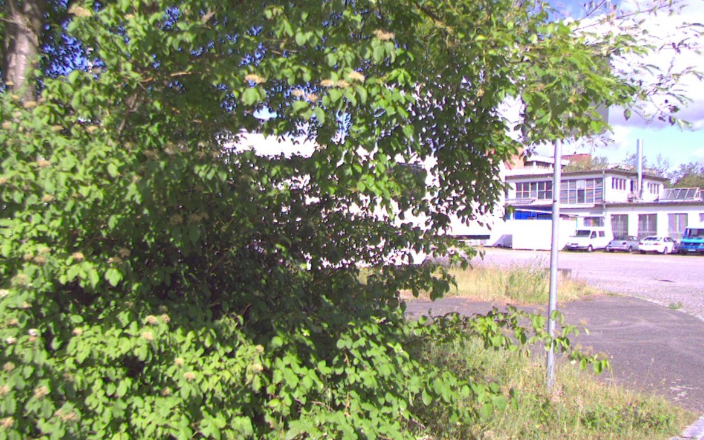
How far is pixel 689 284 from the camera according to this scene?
19706mm

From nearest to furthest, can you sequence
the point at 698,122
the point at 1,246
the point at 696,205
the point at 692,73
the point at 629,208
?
the point at 1,246
the point at 692,73
the point at 698,122
the point at 696,205
the point at 629,208

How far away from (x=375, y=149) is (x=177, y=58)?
87 centimetres

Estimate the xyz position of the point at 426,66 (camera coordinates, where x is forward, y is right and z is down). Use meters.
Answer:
(2.22, 0.26, -0.53)

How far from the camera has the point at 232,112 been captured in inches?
150

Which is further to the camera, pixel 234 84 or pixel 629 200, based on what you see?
pixel 629 200

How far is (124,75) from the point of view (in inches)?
87.3

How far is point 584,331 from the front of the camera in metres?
8.94

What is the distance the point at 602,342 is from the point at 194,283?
6089 mm

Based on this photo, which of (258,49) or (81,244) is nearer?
(258,49)

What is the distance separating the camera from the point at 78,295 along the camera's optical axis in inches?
128

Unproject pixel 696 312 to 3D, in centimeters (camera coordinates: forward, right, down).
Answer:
(1156, 625, 164)

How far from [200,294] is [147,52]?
74.4 inches

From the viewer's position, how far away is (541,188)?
209ft

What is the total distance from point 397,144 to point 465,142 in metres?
0.66

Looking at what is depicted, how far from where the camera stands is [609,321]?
32.5 feet

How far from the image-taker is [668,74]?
2905 mm

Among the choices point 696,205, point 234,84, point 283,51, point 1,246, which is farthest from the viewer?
point 696,205

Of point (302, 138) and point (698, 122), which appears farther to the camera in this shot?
point (698, 122)

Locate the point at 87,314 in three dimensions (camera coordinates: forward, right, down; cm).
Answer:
(385, -176, 61)

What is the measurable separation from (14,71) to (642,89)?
3.60 metres

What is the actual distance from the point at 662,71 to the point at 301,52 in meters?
1.81

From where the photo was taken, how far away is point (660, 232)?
49.0m
